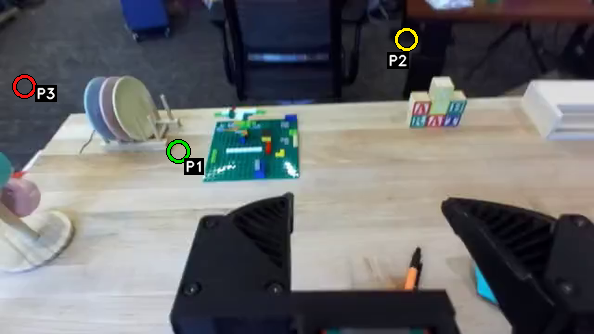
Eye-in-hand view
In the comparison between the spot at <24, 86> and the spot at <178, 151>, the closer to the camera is the spot at <178, 151>.
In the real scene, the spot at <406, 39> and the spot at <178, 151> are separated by 110.5 inches, point to point.
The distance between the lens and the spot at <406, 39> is 114.9 inches.
